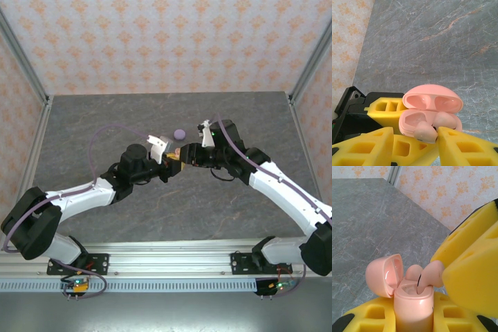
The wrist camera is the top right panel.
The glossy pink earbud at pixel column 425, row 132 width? about 16 millimetres
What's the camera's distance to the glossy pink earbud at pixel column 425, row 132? about 91 millimetres
